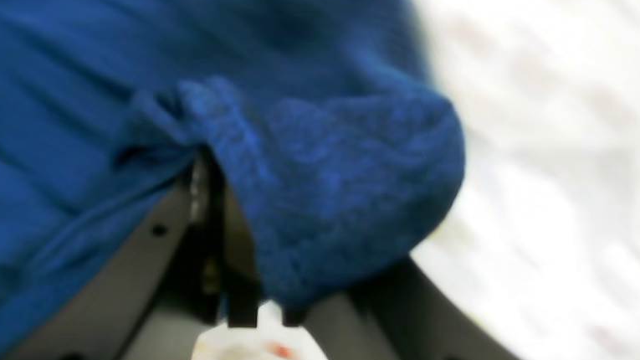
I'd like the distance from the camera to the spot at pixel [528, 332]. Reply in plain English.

Depth: 19.4cm.

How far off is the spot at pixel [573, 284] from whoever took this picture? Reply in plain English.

The spot at pixel [573, 284] sits about 18.7cm away.

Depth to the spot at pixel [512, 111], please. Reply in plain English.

I'd estimate 17.7cm.

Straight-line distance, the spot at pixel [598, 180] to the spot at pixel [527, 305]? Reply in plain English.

roughly 5.4cm

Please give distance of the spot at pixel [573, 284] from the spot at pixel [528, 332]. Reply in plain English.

It comes to 2.6cm.

